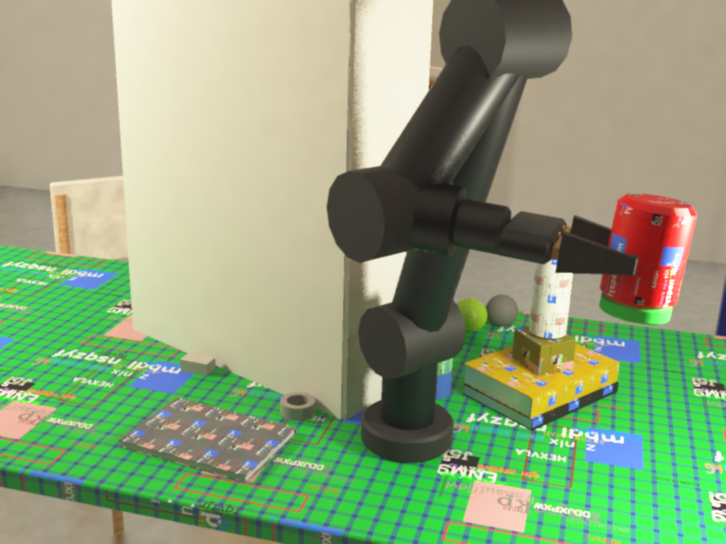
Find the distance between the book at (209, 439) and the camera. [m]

1.19

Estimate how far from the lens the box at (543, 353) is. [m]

1.29

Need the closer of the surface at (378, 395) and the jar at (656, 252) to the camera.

jar at (656, 252)

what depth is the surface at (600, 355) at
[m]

1.37

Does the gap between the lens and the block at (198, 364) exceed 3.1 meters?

no

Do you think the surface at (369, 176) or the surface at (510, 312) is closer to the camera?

surface at (369, 176)

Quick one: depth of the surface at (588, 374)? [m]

1.31

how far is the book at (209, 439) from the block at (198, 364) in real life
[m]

0.21

